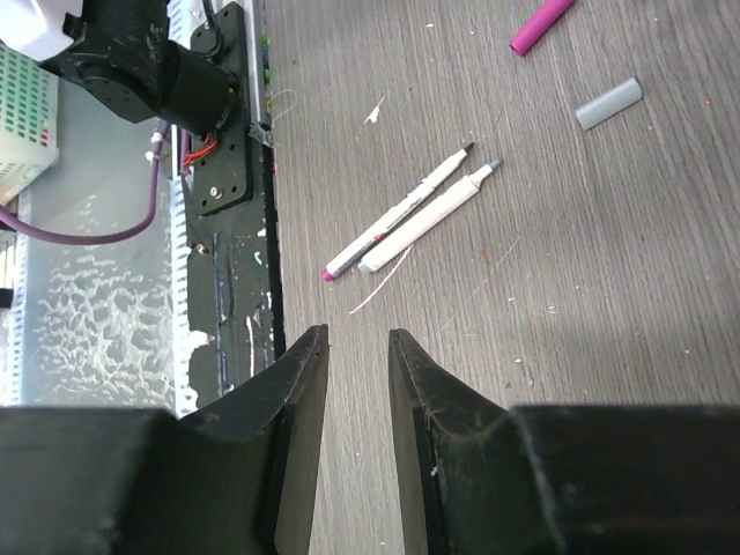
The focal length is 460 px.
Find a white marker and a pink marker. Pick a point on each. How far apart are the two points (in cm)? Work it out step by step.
White marker: pixel (466, 187), depth ≈ 27.2 cm
Pink marker: pixel (538, 22), depth ≈ 25.7 cm
Gap in the image plane ≈ 10.0 cm
Depth gap = 27.2 − 25.7 = 1.5 cm
Total distance = √(gap in the image plane² + depth gap²) = √(10.0² + 1.5²) = 10.1 cm
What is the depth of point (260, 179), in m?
0.383
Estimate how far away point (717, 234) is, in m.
0.208
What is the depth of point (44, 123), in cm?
59.6
